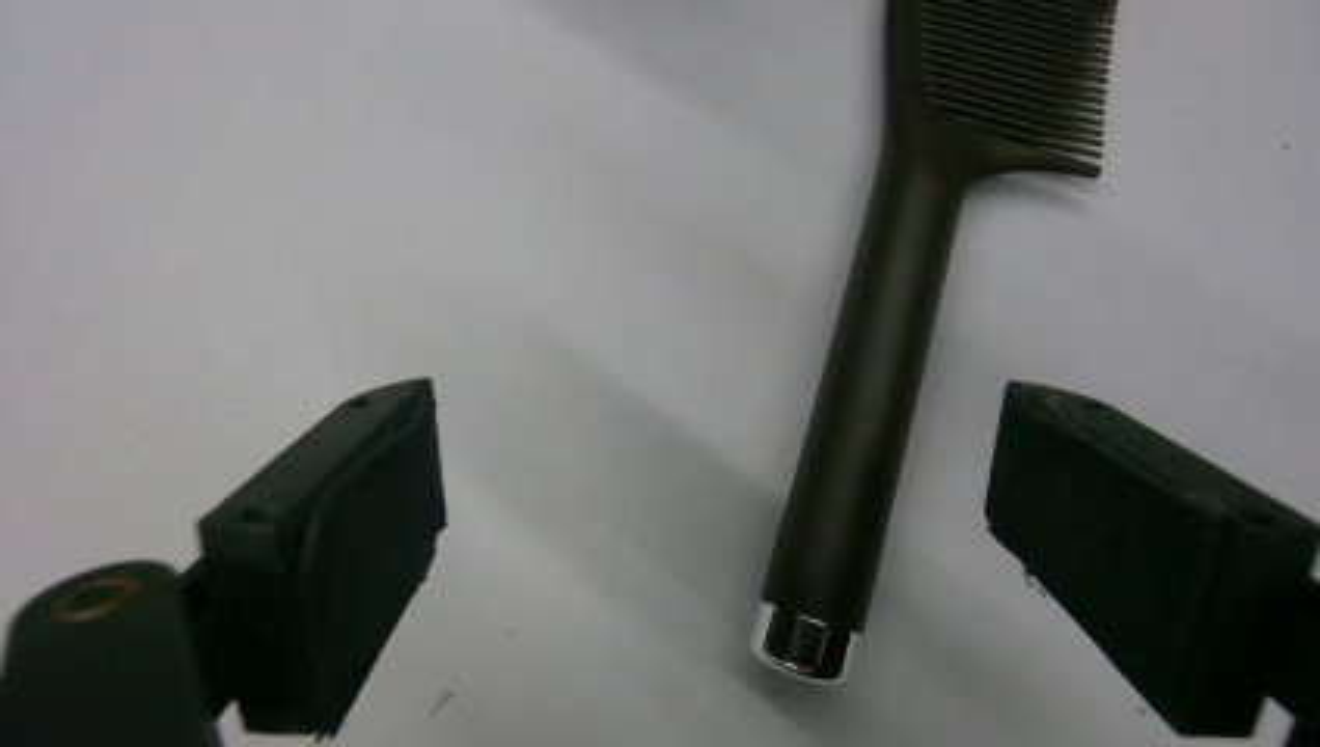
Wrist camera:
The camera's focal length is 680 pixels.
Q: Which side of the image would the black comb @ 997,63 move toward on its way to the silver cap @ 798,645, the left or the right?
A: left
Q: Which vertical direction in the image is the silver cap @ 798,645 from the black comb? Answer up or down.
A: down
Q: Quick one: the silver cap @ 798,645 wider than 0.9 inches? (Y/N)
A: N
